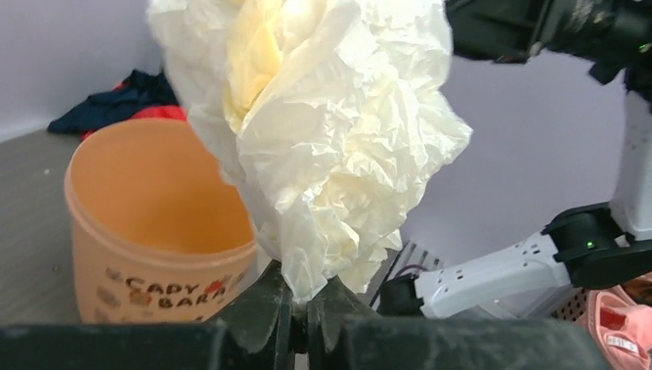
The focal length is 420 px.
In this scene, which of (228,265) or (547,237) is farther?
(547,237)

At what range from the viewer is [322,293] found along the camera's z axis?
0.321 ft

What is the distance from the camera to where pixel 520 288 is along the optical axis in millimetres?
570

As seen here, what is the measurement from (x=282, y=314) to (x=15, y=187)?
0.77 metres

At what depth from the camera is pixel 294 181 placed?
10.2cm

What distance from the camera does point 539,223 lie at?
2.735ft

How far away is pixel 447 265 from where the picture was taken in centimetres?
95.9

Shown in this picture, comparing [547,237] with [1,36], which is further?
[1,36]

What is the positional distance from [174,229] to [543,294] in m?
0.75

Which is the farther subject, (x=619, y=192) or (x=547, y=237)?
(x=547, y=237)

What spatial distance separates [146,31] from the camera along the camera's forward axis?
0.94m

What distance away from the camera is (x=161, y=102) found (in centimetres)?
91.5

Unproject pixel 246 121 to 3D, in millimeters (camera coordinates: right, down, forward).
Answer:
(-20, -16, 108)

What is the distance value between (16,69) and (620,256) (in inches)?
37.70

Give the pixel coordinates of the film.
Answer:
(323,121)

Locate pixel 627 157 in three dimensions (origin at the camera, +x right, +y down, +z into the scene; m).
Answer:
(0.330, -0.030, 0.476)

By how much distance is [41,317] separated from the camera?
1.750 feet

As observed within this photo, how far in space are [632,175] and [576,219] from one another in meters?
0.10
